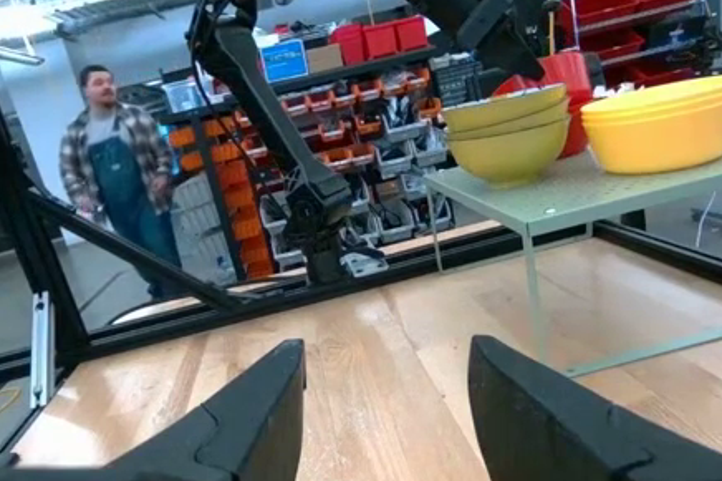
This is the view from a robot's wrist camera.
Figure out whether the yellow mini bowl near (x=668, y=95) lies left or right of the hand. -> Right, no doubt.
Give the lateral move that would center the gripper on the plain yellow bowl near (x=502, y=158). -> 14.6 centimeters to the right, roughly.
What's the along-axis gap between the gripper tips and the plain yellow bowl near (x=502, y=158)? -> Around 39.5 centimeters forward.
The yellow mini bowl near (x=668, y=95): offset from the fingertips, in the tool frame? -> Shift 24.6 centimeters to the right, 3.6 centimeters up and 32.9 centimeters forward.
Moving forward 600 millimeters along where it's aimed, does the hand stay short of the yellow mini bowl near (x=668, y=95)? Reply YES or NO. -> NO.
